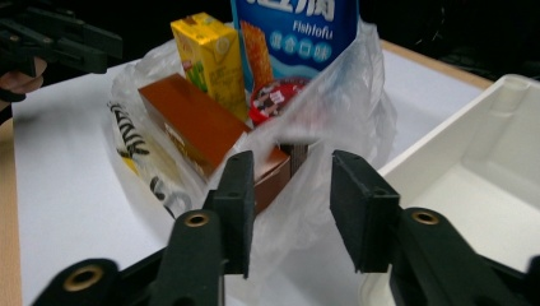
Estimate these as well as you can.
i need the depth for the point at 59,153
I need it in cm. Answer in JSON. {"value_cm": 30.6}
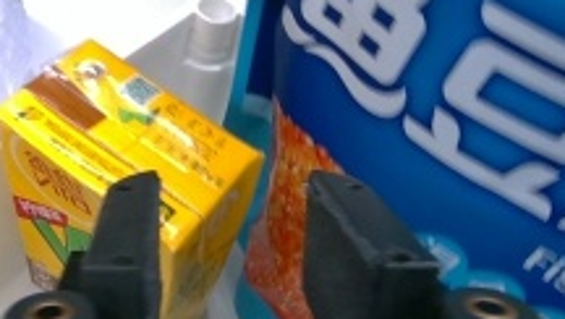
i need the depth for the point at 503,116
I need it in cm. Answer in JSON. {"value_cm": 13.2}
